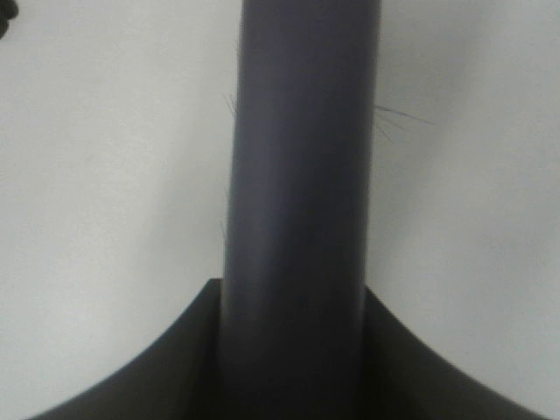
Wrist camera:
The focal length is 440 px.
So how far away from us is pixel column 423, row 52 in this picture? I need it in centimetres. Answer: About 18.2 cm
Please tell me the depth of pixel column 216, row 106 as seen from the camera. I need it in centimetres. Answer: About 18.0 cm
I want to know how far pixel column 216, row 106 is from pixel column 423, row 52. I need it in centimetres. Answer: About 8.8 cm
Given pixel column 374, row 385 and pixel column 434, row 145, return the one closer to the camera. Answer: Pixel column 374, row 385
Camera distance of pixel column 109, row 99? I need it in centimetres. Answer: About 17.6 cm
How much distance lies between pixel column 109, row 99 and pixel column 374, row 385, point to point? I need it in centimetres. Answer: About 15.1 cm
